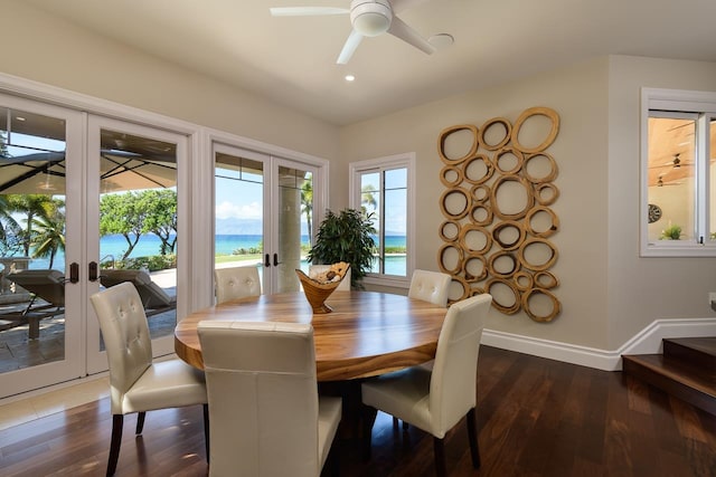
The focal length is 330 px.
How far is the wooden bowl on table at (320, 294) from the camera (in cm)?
205.7
